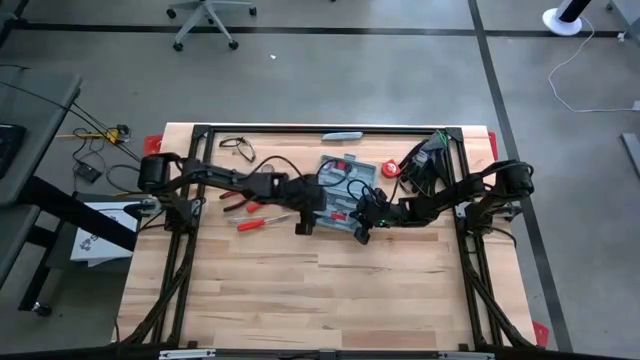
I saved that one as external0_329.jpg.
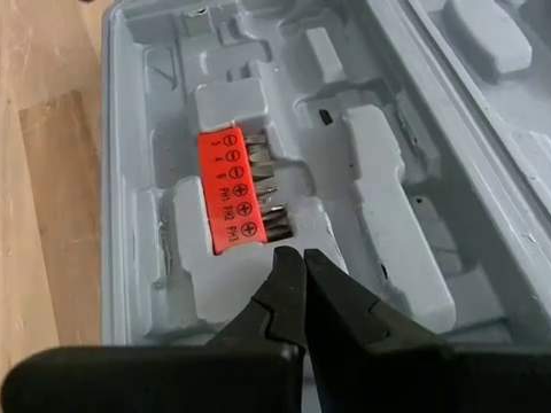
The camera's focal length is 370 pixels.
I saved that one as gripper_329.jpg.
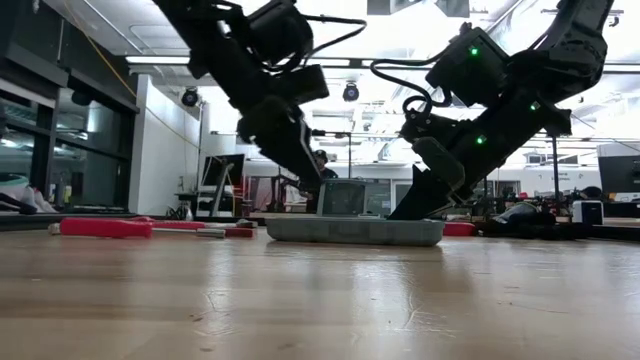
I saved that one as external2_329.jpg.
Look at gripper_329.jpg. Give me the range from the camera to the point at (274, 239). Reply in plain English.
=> Its depth is about 4.8in.
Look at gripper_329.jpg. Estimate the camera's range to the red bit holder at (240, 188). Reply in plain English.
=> That's 5.0in.
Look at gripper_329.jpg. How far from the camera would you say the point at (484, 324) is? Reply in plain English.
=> Roughly 4.4in from the viewpoint.
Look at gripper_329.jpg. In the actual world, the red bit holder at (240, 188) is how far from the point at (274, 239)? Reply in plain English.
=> Looks like 0.8in.
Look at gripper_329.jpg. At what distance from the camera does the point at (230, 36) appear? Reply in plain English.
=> Looks like 7.0in.
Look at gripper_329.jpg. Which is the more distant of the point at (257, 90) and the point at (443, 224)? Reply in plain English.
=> The point at (257, 90) is further away.
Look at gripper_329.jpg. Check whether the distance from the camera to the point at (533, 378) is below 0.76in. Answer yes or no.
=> no
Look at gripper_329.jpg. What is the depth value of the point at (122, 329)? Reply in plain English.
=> Somewhere near 4.3in.
